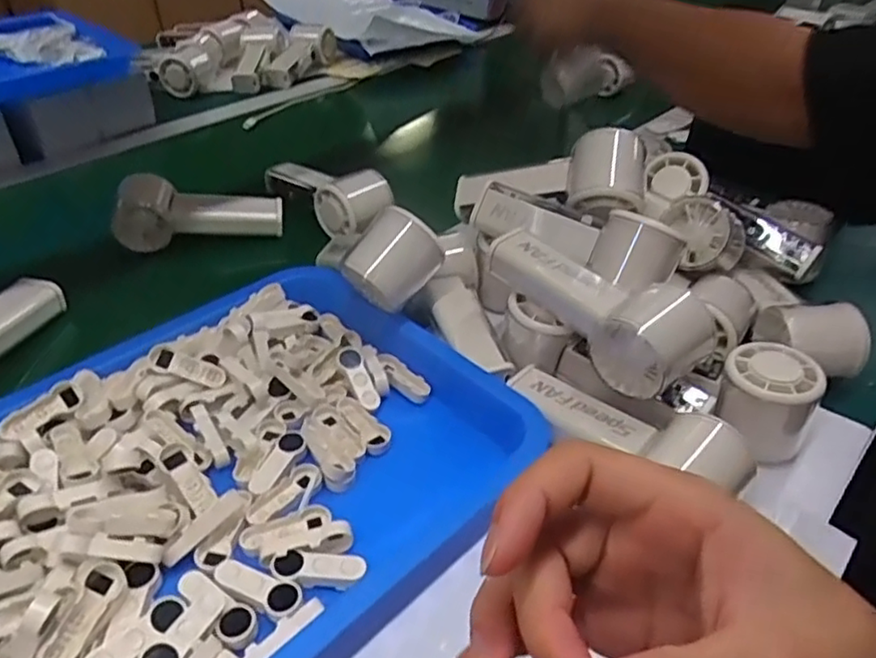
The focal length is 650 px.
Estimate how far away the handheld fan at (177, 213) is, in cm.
61.5
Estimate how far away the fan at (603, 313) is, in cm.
43.7
